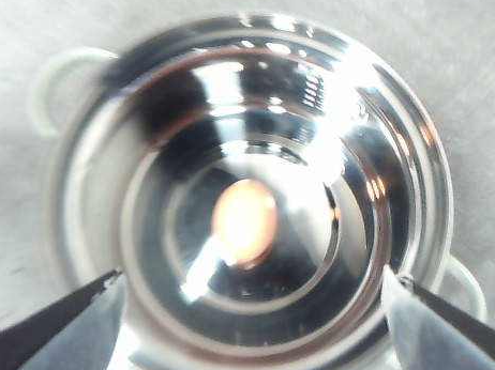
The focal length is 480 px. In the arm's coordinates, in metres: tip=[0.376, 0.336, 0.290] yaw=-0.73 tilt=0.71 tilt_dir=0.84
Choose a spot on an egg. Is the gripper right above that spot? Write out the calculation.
Egg: pixel (244, 220)
Where the gripper would land: (259, 327)
Offset right in the picture ≈ -0.012 m
Offset up in the picture ≈ 0.075 m
Picture right, in the arm's axes = (cos(yaw), sin(yaw)) = (cos(-0.73), sin(-0.73)) = (0.745, -0.667)
Picture up, in the arm's axes = (-sin(yaw), cos(yaw)) = (0.667, 0.745)
Move = offset right × picture right + offset up × picture up = -0.012 × (0.745, -0.667) + 0.075 × (0.667, 0.745) = (0.041, 0.064) m
New position = tip + move = (0.376, 0.336) + (0.041, 0.064) = (0.417, 0.400) m
Length of the move = √(0.041² + 0.064²) = 0.076 m
Lined up (within 0.02 m)? 0.076 ≥ 0.02, so no
